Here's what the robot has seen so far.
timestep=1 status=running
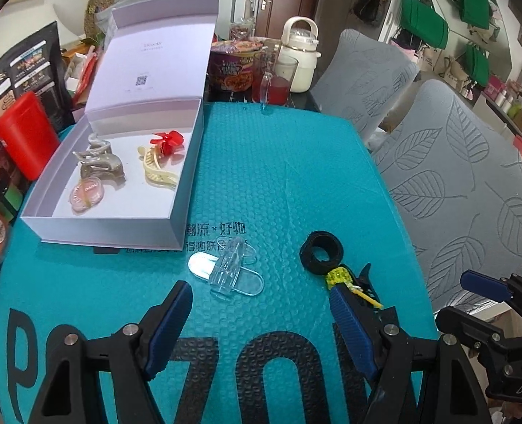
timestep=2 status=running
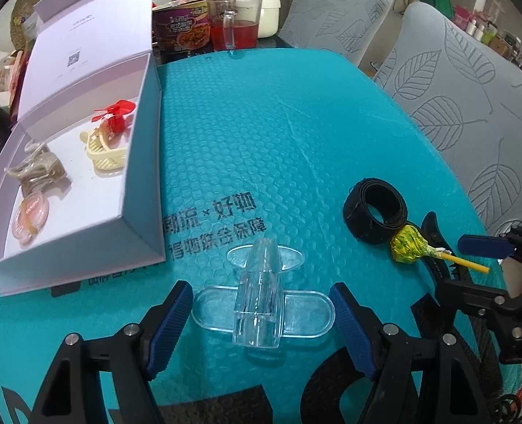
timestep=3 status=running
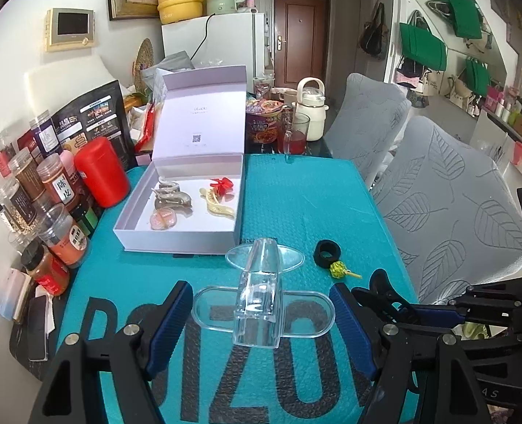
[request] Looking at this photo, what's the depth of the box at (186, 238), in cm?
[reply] 34.1
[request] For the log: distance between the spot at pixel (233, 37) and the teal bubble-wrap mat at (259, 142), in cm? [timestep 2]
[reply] 19.8
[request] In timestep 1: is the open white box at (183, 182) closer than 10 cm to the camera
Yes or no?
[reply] No.
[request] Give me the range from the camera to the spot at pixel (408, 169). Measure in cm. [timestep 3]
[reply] 47.3
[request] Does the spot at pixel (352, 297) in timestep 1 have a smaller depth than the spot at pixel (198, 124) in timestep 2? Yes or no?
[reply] Yes.
